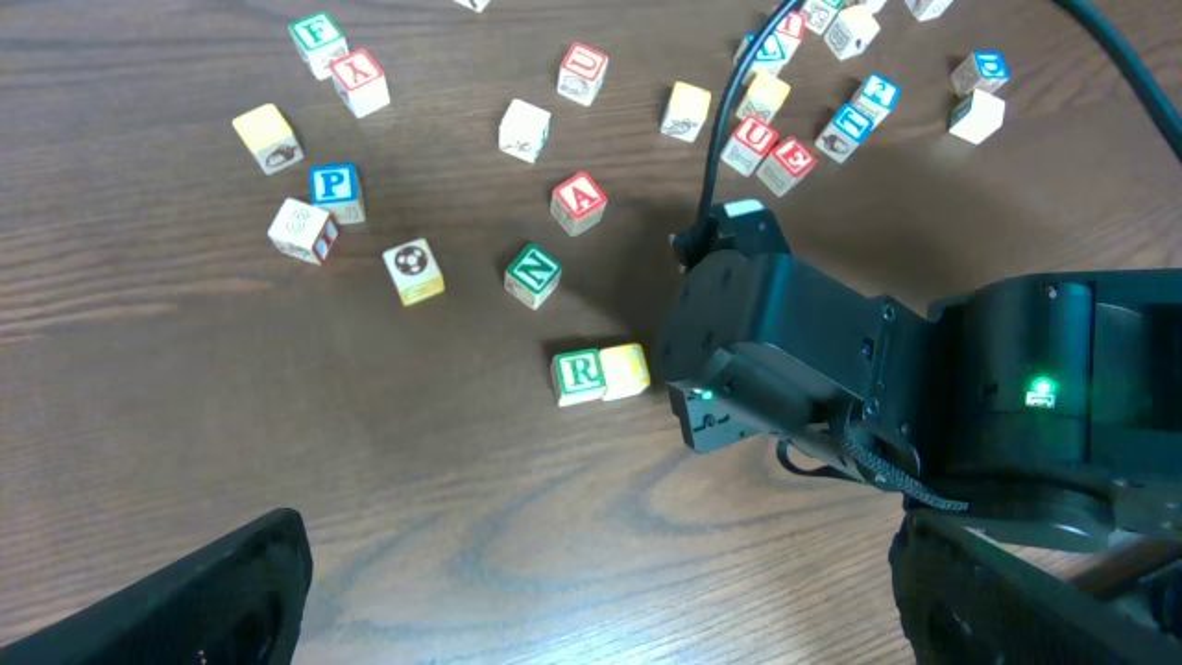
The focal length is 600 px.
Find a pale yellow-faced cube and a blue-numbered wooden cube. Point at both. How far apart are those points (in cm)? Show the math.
Pale yellow-faced cube: at (687, 109), depth: about 47.3 cm
Blue-numbered wooden cube: at (335, 178), depth: about 40.4 cm
Gap in the image plane: about 25.9 cm
Depth gap = 47.3 - 40.4 = 6.9 cm
Distance = sqrt(gap in the image plane^2 + depth gap^2) = sqrt(25.9^2 + 6.9^2) = 26.8 cm
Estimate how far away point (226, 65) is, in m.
0.447
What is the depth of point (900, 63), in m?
0.571
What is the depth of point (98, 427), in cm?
36.1
